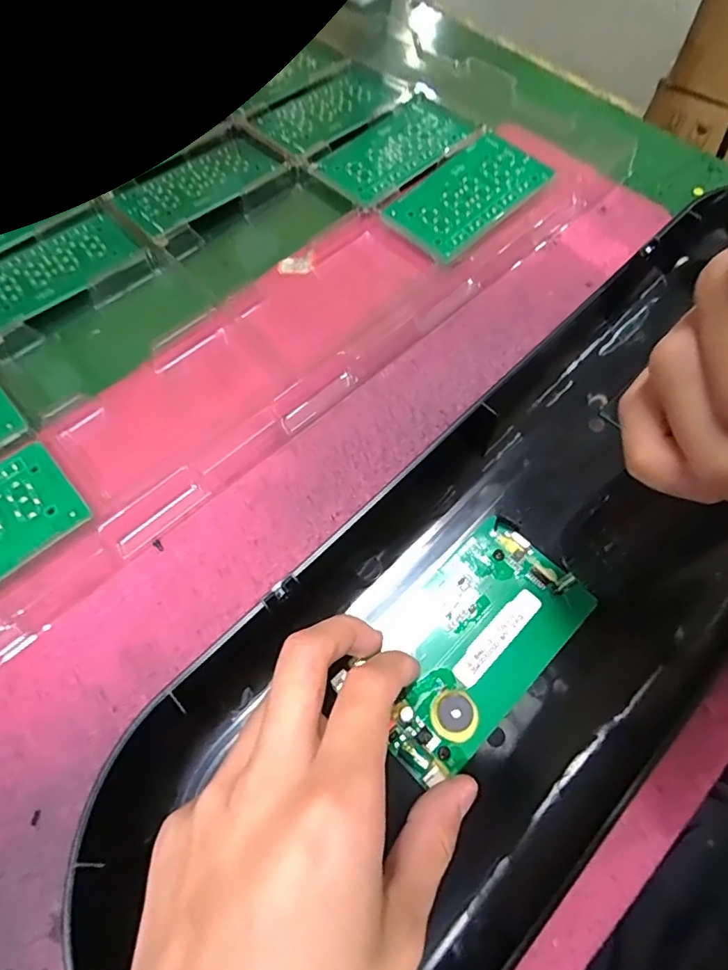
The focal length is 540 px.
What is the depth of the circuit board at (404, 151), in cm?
38.2
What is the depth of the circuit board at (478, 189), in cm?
35.5
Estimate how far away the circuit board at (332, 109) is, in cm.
41.2
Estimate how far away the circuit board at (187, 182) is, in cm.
37.3
